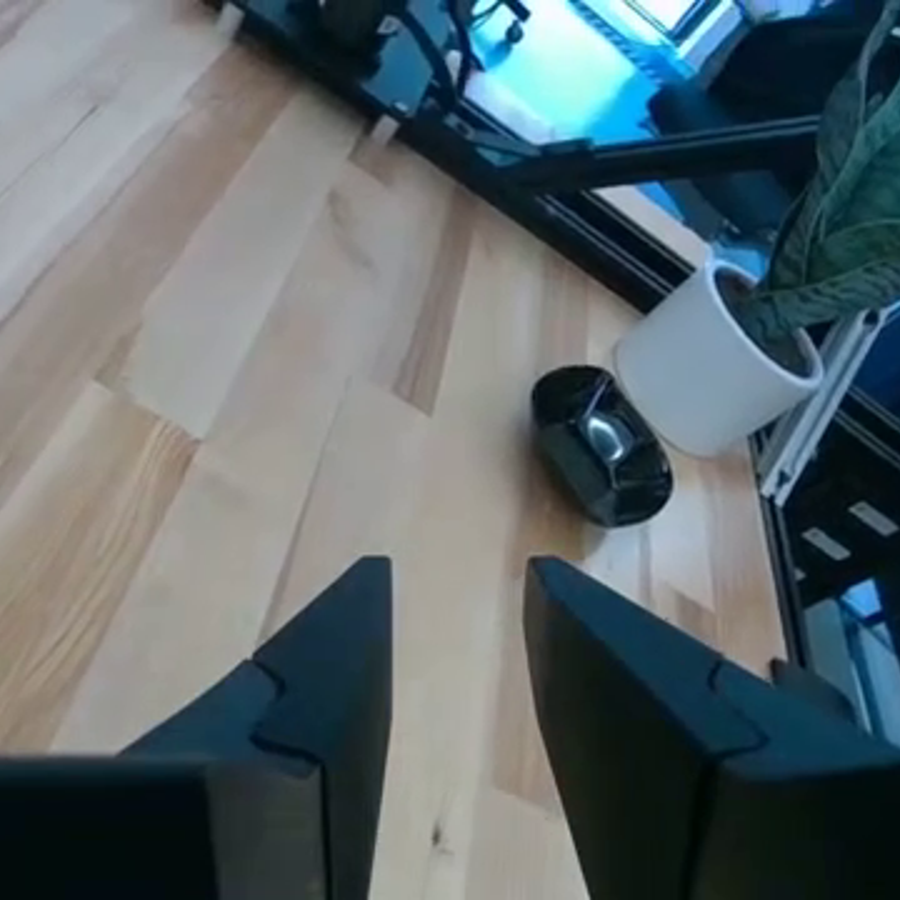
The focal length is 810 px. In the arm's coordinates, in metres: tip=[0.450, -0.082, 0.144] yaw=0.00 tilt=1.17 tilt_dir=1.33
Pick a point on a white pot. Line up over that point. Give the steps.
White pot: pixel (703, 383)
Spot straight below the gripper: (139, 889)
Error right in the picture ≈ 0.247 m
Error up in the picture ≈ 0.283 m
Picture right, in the arm's axes = (cos(yaw), sin(yaw)) = (cos(0.00), sin(0.00)) = (1.000, 0.000)
Picture up, in the arm's axes = (-sin(yaw), cos(yaw)) = (0.000, 1.000)
Move = error right × picture right + error up × picture up = 0.247 × (1.000, 0.000) + 0.283 × (0.000, 1.000) = (0.247, 0.283) m
Target = tip + move = (0.450, -0.082) + (0.247, 0.283) = (0.697, 0.201) m
Distance to move = √(0.247² + 0.283²) = 0.376 m
Lined up before moving (within 0.02 m)? 0.376 ≥ 0.02, so no
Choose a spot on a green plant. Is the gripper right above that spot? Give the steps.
Green plant: pixel (893, 233)
Spot straight below the gripper: (139, 889)
Error right in the picture ≈ 0.255 m
Error up in the picture ≈ 0.281 m
Picture right, in the arm's axes = (cos(yaw), sin(yaw)) = (cos(0.00), sin(0.00)) = (1.000, 0.000)
Picture up, in the arm's axes = (-sin(yaw), cos(yaw)) = (0.000, 1.000)
Move = error right × picture right + error up × picture up = 0.255 × (1.000, 0.000) + 0.281 × (0.000, 1.000) = (0.255, 0.281) m
Target = tip + move = (0.450, -0.082) + (0.255, 0.281) = (0.705, 0.199) m
Distance to move = √(0.255² + 0.281²) = 0.379 m
Lined up (within 0.02 m)? 0.379 ≥ 0.02, so no
